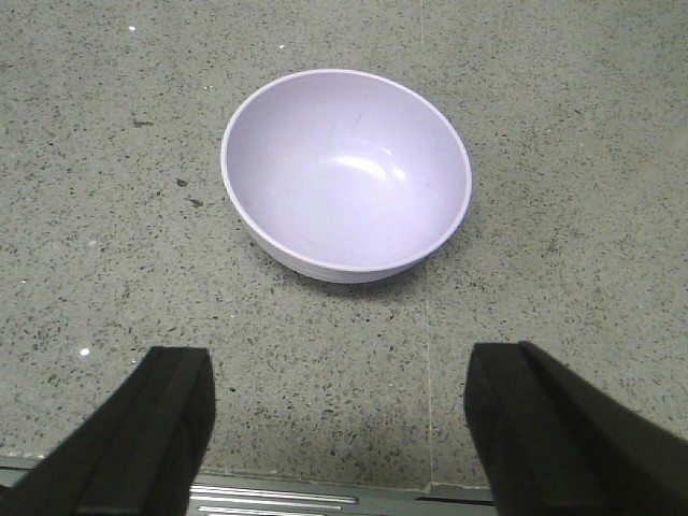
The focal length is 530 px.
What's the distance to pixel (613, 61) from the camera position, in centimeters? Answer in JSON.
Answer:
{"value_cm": 46.0}
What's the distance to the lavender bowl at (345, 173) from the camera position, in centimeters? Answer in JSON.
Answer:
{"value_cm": 33.1}
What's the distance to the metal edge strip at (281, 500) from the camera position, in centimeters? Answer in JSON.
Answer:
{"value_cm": 25.2}
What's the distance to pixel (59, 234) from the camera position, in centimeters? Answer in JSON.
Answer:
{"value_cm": 30.6}
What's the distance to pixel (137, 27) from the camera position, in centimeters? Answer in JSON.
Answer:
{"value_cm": 40.1}
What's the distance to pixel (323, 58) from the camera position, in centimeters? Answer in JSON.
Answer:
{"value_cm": 41.1}
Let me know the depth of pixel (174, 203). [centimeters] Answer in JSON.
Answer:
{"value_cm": 32.6}
